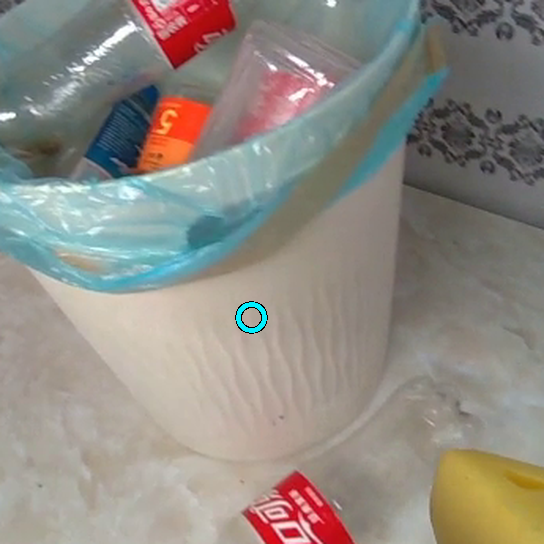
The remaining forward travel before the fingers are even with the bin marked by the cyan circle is 205 mm.
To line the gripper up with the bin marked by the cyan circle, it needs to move 33 mm right.
